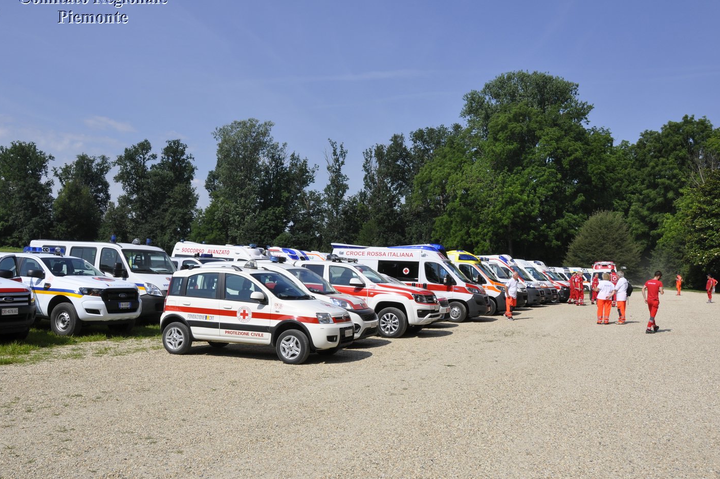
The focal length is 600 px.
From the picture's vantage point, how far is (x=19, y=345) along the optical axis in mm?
11845

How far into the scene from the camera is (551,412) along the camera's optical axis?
23.4 feet

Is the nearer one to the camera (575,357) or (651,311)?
(575,357)

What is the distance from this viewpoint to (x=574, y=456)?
548cm

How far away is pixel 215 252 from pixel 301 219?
132 ft

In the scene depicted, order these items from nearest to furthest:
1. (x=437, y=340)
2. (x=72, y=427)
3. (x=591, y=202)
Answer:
(x=72, y=427) < (x=437, y=340) < (x=591, y=202)

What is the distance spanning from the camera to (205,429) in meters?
6.33

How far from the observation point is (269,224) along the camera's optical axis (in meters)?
60.3

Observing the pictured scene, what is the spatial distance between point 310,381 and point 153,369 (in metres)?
2.81

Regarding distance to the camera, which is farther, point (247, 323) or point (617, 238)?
point (617, 238)

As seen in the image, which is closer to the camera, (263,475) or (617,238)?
(263,475)

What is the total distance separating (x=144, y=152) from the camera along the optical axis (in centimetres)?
7492

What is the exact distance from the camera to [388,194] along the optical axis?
6518cm

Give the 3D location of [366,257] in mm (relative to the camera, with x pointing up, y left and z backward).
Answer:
(-599, -221, -20181)

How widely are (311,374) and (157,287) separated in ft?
25.7

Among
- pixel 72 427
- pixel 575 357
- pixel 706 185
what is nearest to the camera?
pixel 72 427

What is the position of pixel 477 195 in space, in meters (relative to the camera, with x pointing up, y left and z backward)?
(3.84, -10.41, -53.45)

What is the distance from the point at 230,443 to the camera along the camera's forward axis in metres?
5.85

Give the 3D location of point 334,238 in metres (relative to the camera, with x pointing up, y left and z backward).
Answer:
(0.05, 2.70, -63.67)

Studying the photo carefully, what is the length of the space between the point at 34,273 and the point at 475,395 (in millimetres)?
9940

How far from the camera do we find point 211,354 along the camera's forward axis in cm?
1179

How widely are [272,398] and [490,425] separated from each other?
9.41 ft

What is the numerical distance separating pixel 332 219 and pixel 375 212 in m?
4.54
